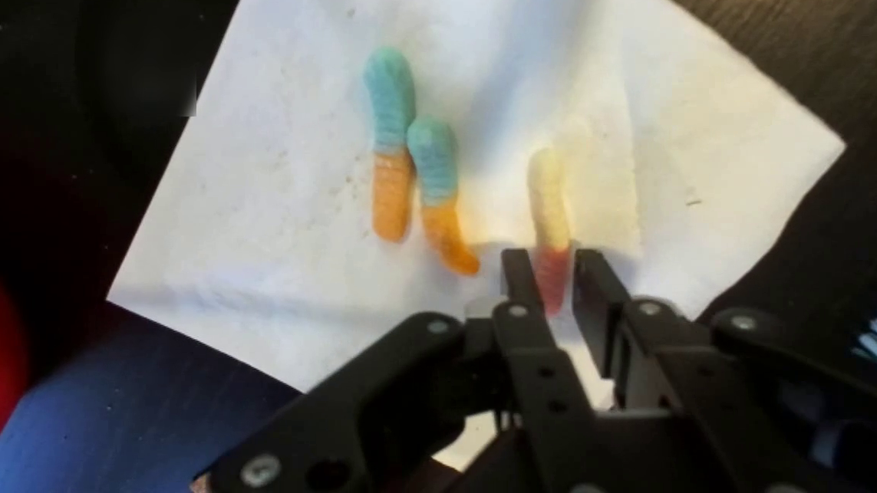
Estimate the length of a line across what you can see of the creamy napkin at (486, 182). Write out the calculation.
Real size ≈ 17.0 cm
Endpoints: (214, 62), (724, 288)
Size in the image = √((724 − 214)² + (288 − 62)²) = 558 px
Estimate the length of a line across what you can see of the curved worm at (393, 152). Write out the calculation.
Real size ≈ 5.7 cm
Endpoints: (386, 47), (399, 239)
Size in the image = √((399 − 386)² + (239 − 47)²) = 192 px
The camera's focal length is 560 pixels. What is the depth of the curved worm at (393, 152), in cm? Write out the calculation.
Distance = focal length × real size / size in the image = 560 × 5.7 / 192 = 16.6 cm
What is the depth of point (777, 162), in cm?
16.7
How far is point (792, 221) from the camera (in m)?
0.174
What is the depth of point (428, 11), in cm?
15.0
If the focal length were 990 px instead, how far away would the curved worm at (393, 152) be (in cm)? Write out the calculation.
Distance = focal length × real size / size in the image = 990 × 5.7 / 192 = 29.4 cm
